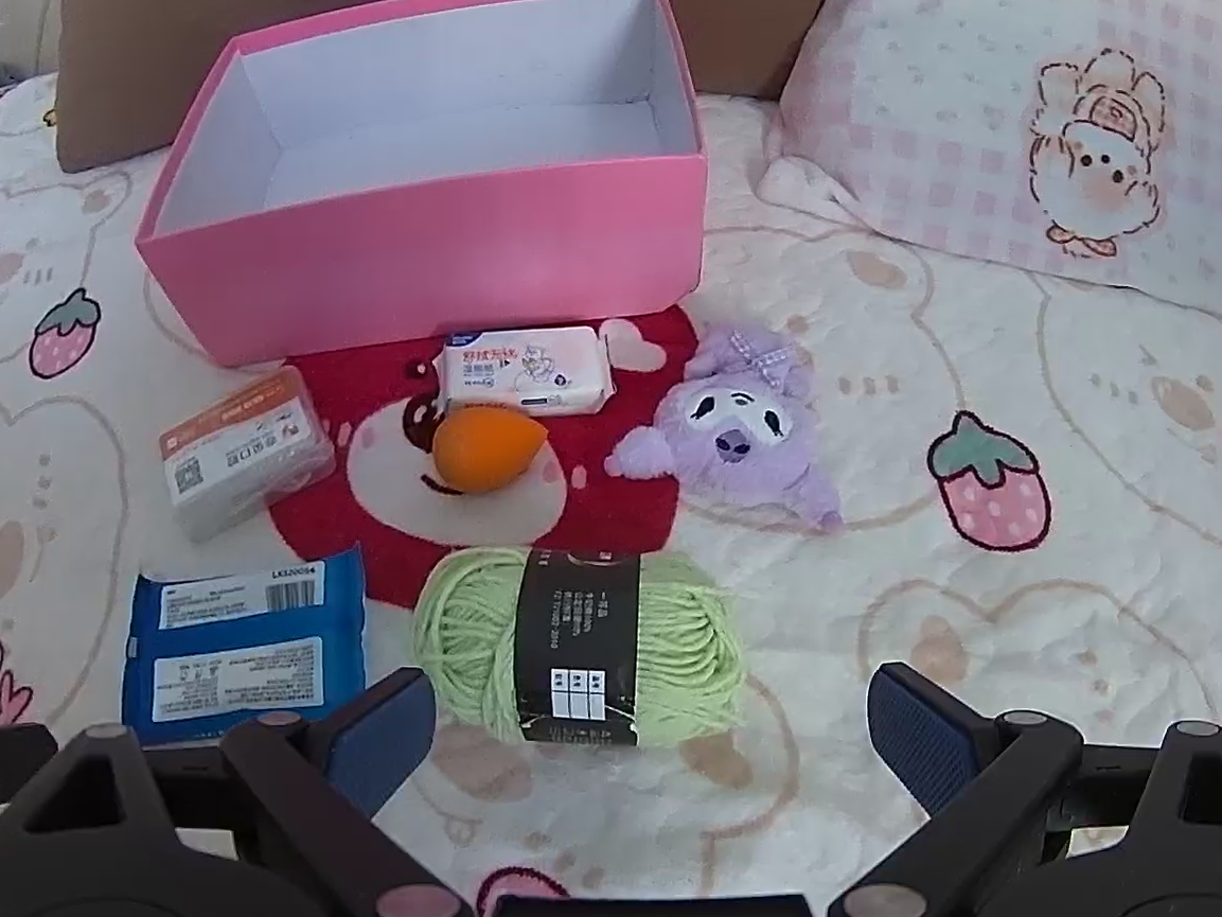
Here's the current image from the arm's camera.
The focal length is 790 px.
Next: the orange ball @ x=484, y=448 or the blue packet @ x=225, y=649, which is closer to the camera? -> The blue packet
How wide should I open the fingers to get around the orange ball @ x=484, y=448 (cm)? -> 5.0 cm
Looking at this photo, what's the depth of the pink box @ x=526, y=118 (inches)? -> 19.1 in
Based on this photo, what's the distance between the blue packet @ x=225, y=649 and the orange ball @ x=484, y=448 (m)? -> 0.145 m
